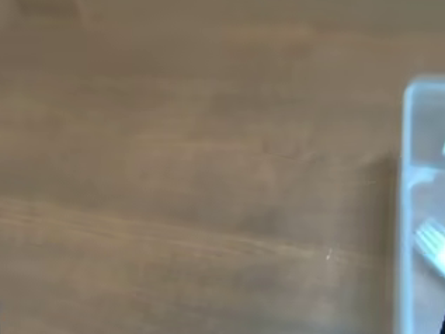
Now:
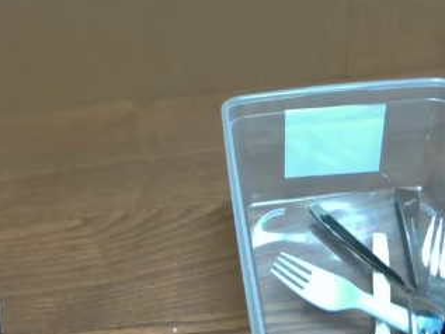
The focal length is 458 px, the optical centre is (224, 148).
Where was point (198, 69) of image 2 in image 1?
[379, 7]
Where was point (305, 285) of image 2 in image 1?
[436, 253]
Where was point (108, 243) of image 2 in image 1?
[282, 171]
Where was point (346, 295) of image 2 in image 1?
out of view
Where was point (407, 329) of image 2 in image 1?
out of view
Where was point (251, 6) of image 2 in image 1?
out of view
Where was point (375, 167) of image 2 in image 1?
out of view
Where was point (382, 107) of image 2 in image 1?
out of view
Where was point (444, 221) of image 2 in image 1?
out of view
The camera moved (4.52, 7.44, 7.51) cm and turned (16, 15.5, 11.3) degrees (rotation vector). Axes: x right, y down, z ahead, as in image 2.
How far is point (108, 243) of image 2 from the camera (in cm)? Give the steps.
Same point in image 1: (282, 171)
Lens distortion: small
Without the rotation = (282, 171) rotated by (-16, -15.5, -11.3) degrees = (174, 304)
Shift in x = 174 - 108 = 66 px
Pixels from centre = 174 - 224 = -50 px
Depth = (focal length * move right - pixels from centre * move ahead) / shift = (458 * 4.52 - (-50) * 7.51) / 66 = (2070.16 - (-375.5)) / 66 = 2445.66 / 66 = 37.1 cm
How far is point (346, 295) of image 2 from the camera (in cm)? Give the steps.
Same point in image 1: out of view, so can't triangulate
Depth by eye ~ 28.2 cm
